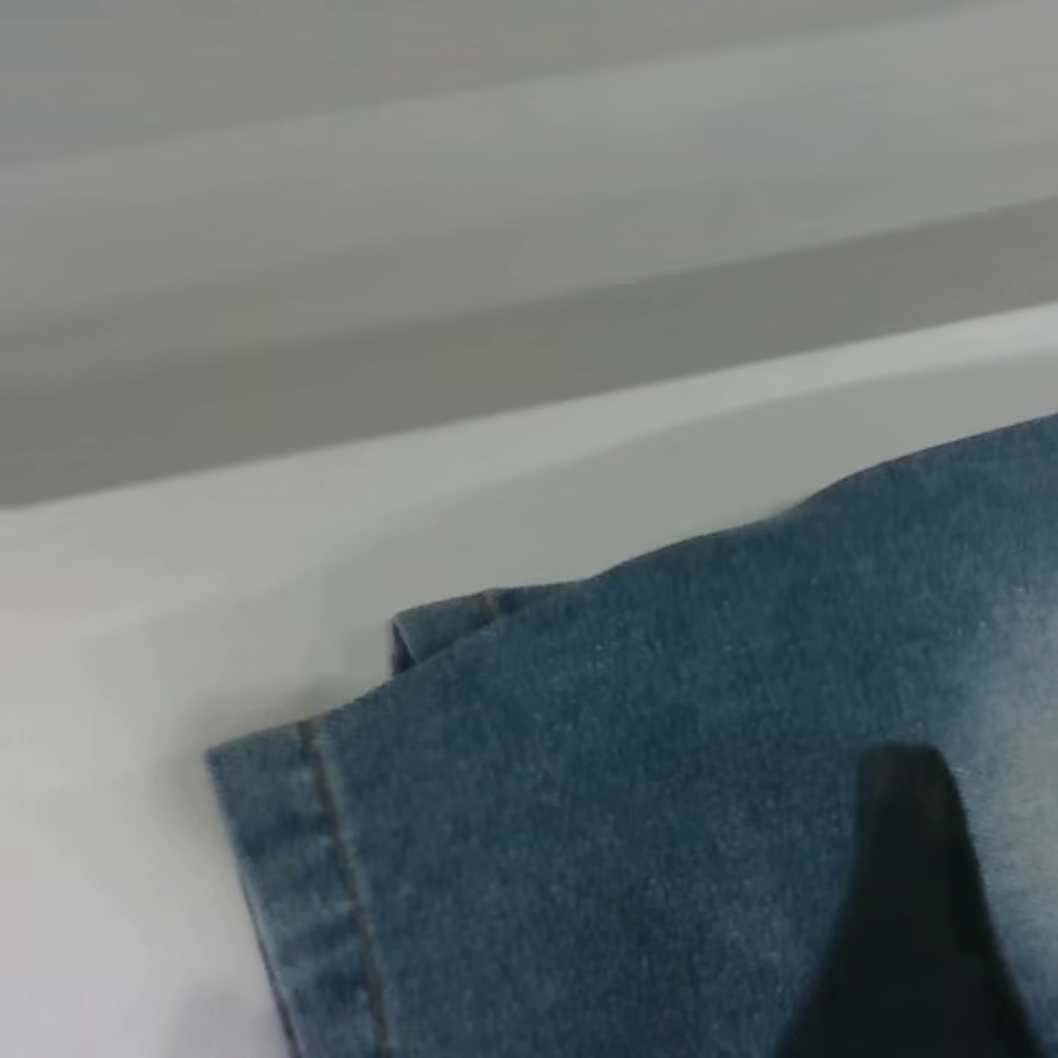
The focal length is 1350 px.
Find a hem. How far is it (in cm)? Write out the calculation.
Pixel: (311, 882)
Edge pixels: (251, 909), (354, 885)
Size in pixels = sqrt((354 - 251)**2 + (909 - 885)**2) = 106 px
Physical size ~ 2.0 cm
Depth = focal length * physical size / size in pixels = 1350 * 2.0 / 106 = 25.5 cm
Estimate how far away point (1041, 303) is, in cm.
33.0
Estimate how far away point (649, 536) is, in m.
0.289
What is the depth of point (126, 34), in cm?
28.0
